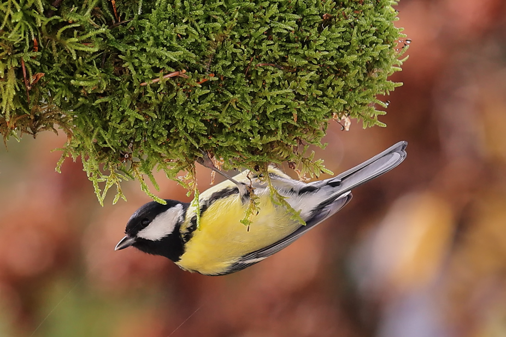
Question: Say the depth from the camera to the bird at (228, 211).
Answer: approx. 22.3 cm

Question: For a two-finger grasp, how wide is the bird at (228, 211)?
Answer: approx. 4.7 cm

